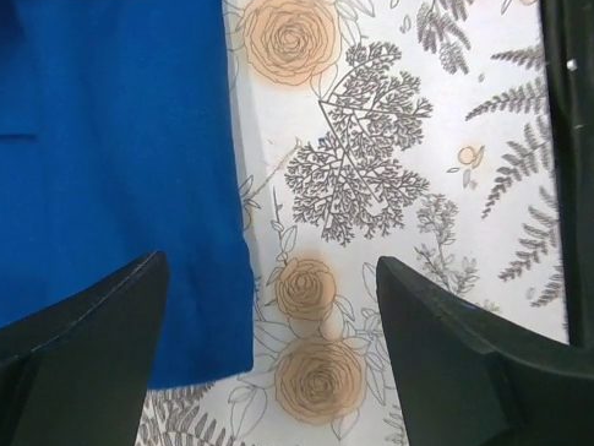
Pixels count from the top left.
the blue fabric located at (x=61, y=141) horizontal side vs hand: left
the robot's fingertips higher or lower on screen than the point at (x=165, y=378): higher
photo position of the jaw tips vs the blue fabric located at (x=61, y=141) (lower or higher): lower
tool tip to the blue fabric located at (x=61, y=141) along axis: 54 mm
